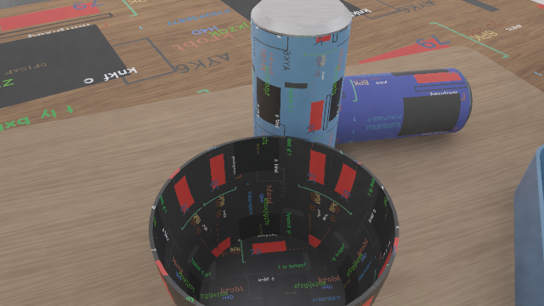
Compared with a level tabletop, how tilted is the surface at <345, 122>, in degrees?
76°
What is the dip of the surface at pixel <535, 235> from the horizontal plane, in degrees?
90°
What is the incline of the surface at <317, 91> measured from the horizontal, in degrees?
90°
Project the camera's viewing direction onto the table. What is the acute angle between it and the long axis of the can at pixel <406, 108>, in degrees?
80°
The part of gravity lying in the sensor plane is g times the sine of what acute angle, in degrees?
50°
